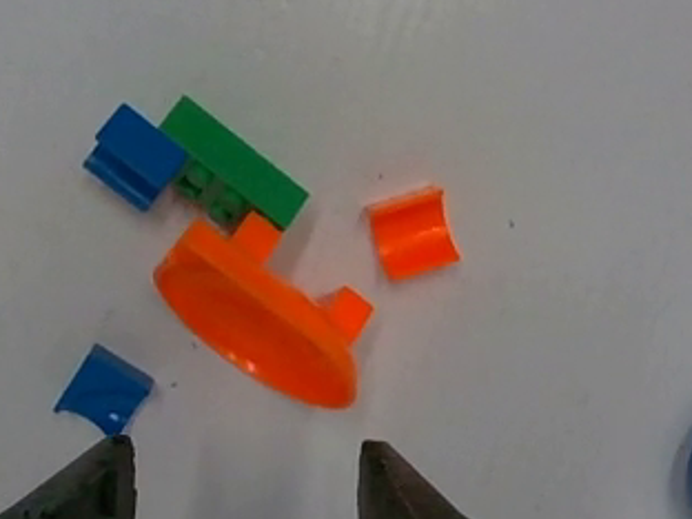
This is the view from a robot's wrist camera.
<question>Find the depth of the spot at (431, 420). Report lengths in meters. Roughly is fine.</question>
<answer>0.20 meters</answer>
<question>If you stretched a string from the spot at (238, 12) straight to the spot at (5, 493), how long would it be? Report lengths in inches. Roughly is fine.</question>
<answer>5 inches</answer>
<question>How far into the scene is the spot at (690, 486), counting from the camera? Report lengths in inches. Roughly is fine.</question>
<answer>8 inches</answer>
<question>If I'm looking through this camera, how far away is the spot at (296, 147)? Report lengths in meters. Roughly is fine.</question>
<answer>0.19 meters</answer>
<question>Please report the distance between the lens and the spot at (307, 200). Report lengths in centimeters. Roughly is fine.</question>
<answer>19 centimeters</answer>
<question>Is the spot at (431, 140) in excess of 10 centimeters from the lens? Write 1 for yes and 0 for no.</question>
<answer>1</answer>
